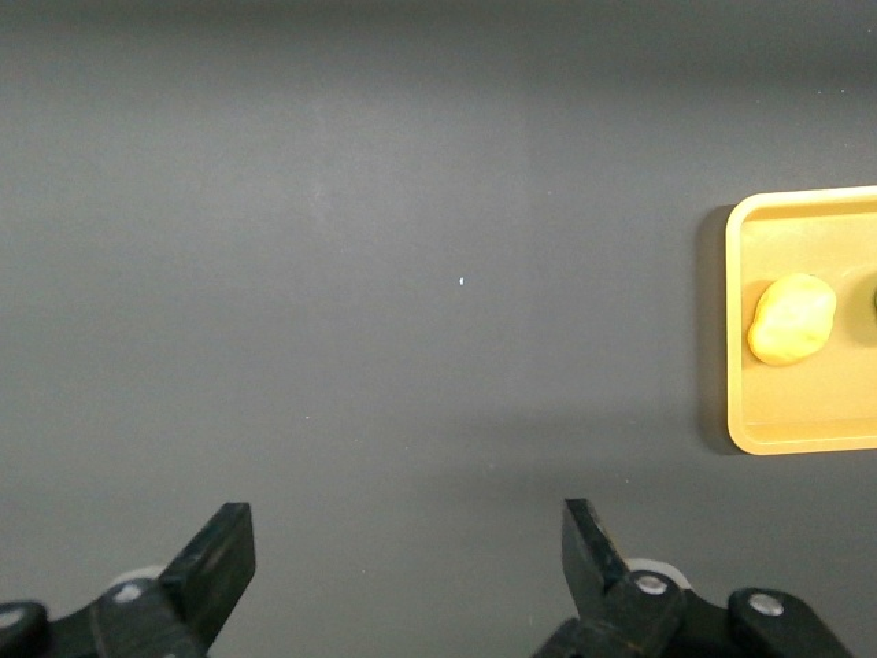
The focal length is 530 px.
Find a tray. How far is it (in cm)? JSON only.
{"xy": [814, 405], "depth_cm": 55.5}
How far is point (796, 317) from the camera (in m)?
0.501
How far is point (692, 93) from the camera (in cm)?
53.0
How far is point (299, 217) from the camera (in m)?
0.545
